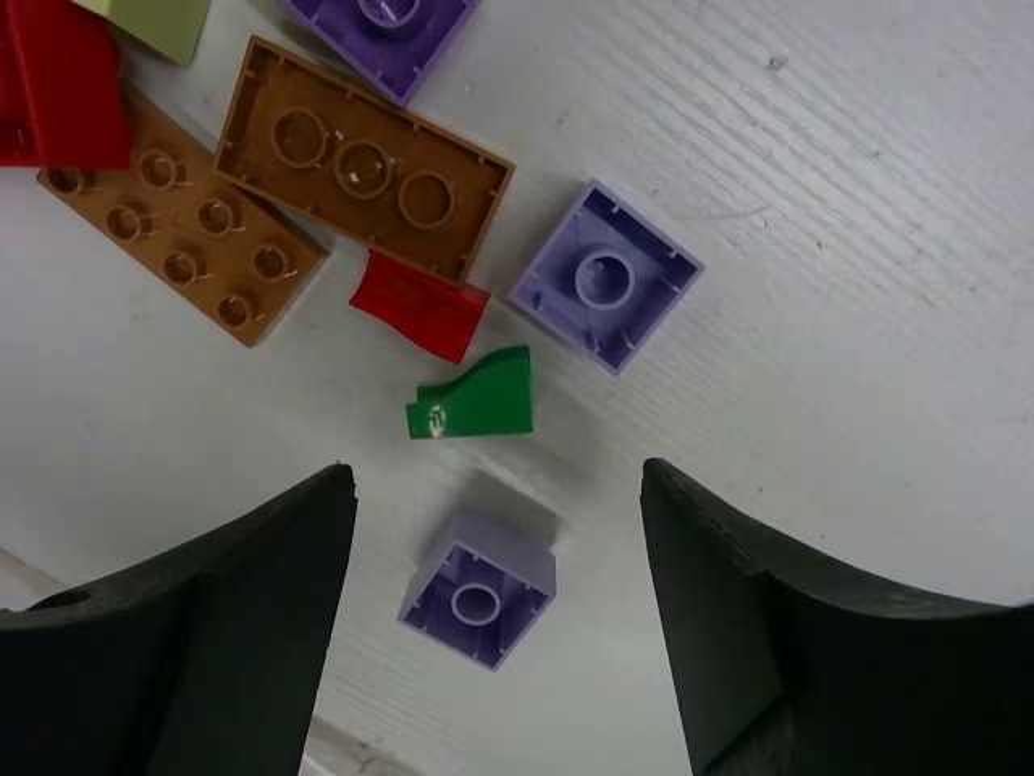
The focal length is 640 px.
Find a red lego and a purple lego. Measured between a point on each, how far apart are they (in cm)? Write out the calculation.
Red lego: pixel (437, 314), depth: about 15.5 cm
Purple lego: pixel (608, 275), depth: about 14.5 cm
Gap in the image plane: about 4.1 cm
Depth gap = 15.5 - 14.5 = 1.0 cm
Straight-line distance = sqrt(gap in the image plane^2 + depth gap^2) = sqrt(4.1^2 + 1.0^2) = 4.2 cm
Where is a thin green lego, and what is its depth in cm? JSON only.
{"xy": [487, 403], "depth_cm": 15.8}
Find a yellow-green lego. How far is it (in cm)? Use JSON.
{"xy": [170, 25], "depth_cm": 13.5}
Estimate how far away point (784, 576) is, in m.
0.079
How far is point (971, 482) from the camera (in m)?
0.178
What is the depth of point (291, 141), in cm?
14.7
